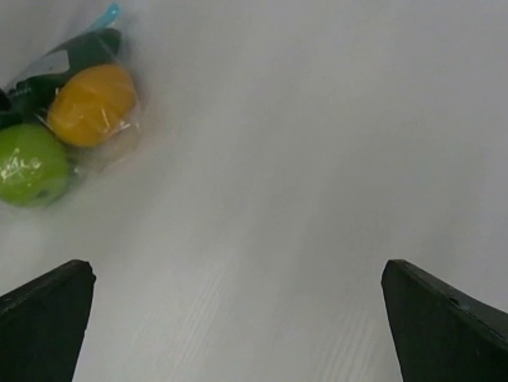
Query: Reading the picture upward from its lower edge, which comes last, the orange fruit at (90,108) or the lime-green ball at (25,166)? Answer in JSON.
Result: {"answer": "the orange fruit"}
Query: Which side of the photo is the orange fruit at (90,108) on, left or right? Answer in JSON.
Result: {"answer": "left"}
Query: If you covered the half of the photo that doesn't show the orange fruit at (90,108), which half would stay visible, left or right? Answer in JSON.
Result: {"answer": "left"}
